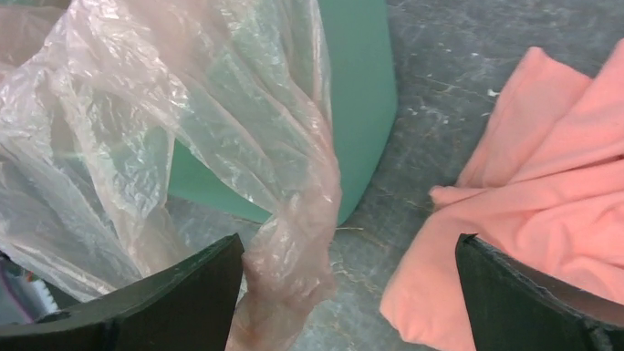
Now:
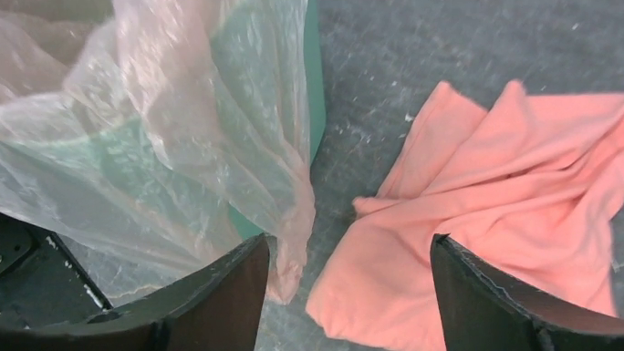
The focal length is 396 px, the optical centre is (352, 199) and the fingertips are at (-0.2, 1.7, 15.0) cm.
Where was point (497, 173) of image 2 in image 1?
[605, 154]
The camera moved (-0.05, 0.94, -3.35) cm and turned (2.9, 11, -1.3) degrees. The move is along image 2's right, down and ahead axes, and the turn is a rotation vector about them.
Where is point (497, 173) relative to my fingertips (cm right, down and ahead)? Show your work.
Same point in image 1: (605, 154)
Lens distortion: small, but the parallax is too slight for a reliable depth
Depth ≈ 37.3 cm
Right of the camera = (x - centre x) × depth / focal length = (497 - 352) × 37.3 / 396 = 13.7 cm
Down from the camera = (y - centre y) × depth / focal length = (173 - 199) × 37.3 / 396 = -2.4 cm
From the fingertips = (right, down, depth) - fingertips = (13.7, -2.4, 37.3) - (-0.2, 1.7, 15.0) = (13.9, -4.1, 22.3) cm
Between the fingers? no
